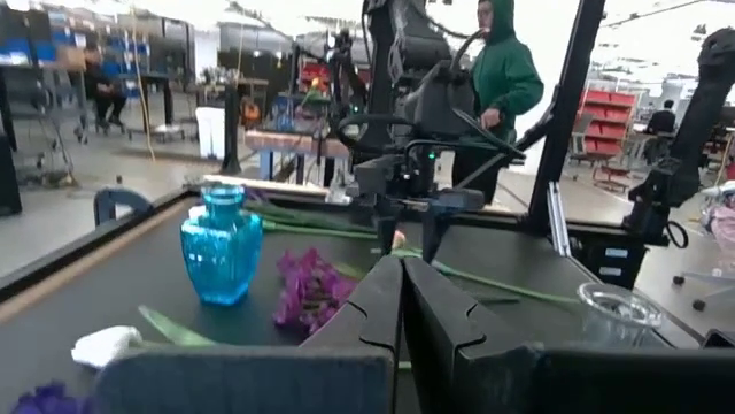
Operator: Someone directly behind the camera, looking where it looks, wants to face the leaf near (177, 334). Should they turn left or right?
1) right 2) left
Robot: 2
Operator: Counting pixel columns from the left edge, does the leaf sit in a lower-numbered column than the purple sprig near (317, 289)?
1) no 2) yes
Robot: 2
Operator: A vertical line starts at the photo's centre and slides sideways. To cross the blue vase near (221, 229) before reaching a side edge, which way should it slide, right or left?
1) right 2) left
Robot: 2
